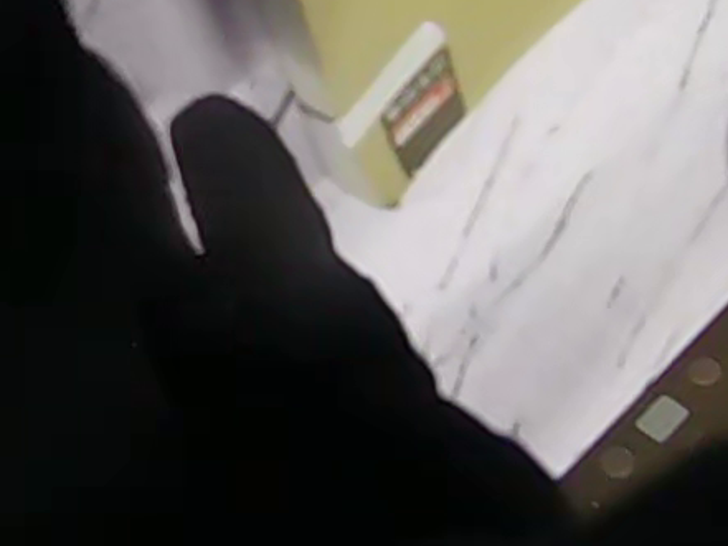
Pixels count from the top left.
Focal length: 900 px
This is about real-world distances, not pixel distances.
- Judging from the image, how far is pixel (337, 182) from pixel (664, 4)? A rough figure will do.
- ~113mm
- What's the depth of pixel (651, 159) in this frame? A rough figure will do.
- ~297mm
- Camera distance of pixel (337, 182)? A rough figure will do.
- ~197mm
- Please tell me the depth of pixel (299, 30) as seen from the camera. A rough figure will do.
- ~155mm
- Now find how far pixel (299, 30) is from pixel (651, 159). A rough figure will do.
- ~174mm
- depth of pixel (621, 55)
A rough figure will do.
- ~247mm
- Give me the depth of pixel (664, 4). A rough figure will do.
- ~248mm
